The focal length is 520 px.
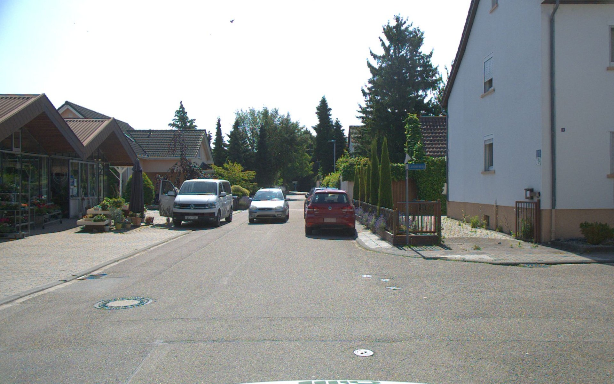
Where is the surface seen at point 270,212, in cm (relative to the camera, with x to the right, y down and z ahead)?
(-187, 103, 2339)

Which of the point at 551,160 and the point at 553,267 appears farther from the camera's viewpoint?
the point at 551,160

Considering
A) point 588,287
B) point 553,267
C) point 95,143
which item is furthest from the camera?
point 95,143

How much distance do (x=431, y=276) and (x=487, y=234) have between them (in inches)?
308

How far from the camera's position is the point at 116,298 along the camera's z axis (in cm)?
772

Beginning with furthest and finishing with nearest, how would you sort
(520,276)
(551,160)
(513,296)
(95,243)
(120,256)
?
(95,243) → (551,160) → (120,256) → (520,276) → (513,296)

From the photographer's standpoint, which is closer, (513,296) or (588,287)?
(513,296)

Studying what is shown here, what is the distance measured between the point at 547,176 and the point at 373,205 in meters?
6.43

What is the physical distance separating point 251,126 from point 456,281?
59.2 m

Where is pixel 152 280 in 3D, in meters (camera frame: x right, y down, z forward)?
(-2.87, 1.56, 9.28)

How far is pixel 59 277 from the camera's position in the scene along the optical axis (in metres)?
9.92

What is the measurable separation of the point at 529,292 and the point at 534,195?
25.0 ft

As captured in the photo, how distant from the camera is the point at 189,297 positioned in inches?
298

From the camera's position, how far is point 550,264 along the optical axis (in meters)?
11.1

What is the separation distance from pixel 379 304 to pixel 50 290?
221 inches

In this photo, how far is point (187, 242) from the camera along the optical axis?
1561cm

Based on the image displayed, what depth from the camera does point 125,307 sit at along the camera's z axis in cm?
706

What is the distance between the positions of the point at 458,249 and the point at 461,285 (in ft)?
16.3

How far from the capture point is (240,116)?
221 feet

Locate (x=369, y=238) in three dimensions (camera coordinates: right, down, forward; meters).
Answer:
(1.80, 1.48, 16.10)

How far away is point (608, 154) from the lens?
46.6 ft

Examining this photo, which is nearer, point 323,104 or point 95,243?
point 95,243

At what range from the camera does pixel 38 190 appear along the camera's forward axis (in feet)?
71.2
